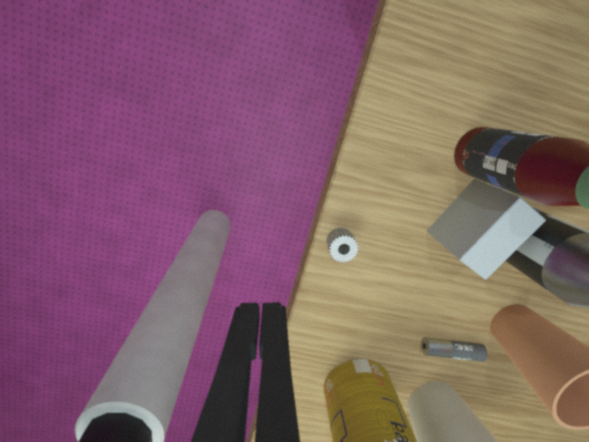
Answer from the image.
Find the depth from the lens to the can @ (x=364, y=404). 30.5 centimetres.
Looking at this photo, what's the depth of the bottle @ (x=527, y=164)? 20.9 centimetres.
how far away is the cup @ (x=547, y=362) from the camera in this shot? 28.2 centimetres.
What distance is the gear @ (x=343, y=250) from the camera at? 30.5 centimetres.
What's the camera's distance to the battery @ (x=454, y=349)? 34.6 centimetres.
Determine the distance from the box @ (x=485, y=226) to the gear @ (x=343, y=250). 11.4 centimetres.
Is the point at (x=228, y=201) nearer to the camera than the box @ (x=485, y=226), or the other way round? The box @ (x=485, y=226).
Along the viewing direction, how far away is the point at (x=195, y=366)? 110.3 centimetres.
